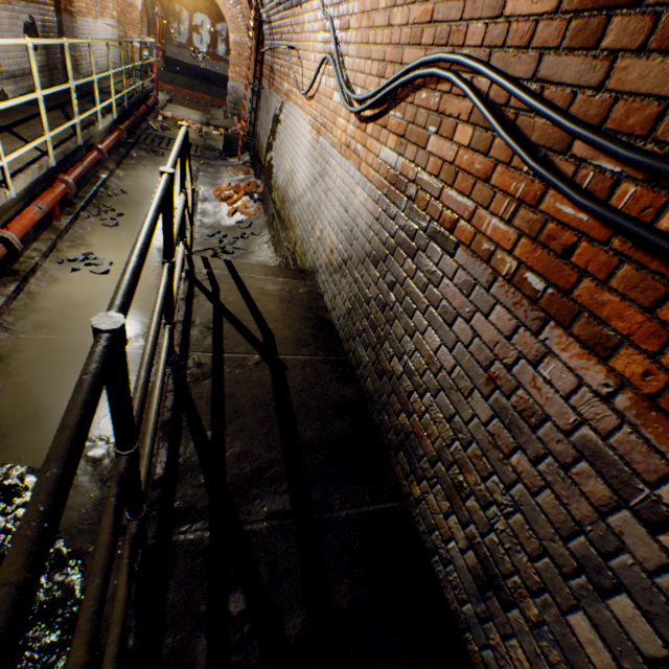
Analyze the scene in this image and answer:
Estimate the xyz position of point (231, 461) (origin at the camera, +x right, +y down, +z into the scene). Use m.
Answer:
(-0.59, 0.73, 1.91)

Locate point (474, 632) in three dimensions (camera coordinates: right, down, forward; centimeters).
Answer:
(62, 133, 149)

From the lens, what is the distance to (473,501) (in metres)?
1.53

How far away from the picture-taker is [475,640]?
149cm

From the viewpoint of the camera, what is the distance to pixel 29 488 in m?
2.32

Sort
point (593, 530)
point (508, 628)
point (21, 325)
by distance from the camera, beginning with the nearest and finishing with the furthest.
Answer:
point (593, 530), point (508, 628), point (21, 325)

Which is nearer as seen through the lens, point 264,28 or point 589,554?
point 589,554

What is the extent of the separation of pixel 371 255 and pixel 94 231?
4900 mm

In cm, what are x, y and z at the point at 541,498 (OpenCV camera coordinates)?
(76, 60, 123)

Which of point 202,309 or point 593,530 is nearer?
point 593,530

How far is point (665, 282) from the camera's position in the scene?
35.6 inches

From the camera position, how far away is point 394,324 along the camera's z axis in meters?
2.23

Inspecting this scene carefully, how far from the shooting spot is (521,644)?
1.28 meters

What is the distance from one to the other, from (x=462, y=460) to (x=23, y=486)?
2905 millimetres

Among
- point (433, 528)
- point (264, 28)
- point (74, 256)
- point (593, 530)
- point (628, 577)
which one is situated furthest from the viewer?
point (264, 28)

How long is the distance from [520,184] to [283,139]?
578 centimetres

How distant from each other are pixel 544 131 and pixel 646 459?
1142mm

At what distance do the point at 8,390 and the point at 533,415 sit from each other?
3919mm

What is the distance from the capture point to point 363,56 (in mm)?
2750

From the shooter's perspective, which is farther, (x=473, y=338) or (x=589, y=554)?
(x=473, y=338)

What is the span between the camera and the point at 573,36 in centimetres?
111

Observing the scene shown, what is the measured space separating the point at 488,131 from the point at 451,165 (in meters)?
0.26

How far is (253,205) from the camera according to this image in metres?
6.91
